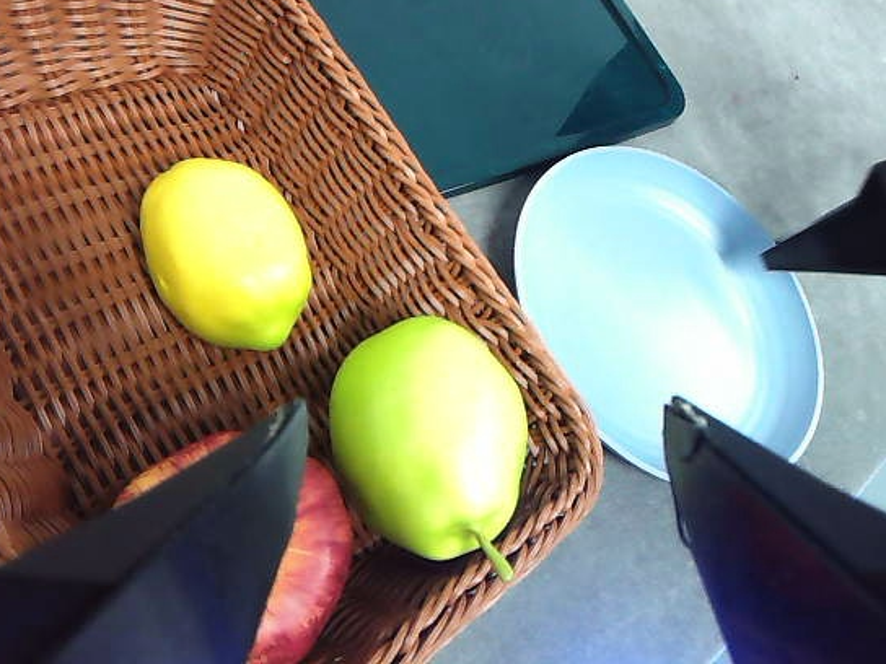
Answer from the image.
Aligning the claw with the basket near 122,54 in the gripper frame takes 15.8cm to the left and 4.8cm up.
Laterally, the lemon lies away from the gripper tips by 9.2cm to the left.
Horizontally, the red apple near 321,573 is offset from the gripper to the left.
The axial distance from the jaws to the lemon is 13.2cm.
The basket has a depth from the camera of 32.1cm.
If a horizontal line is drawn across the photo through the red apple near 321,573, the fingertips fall above it.
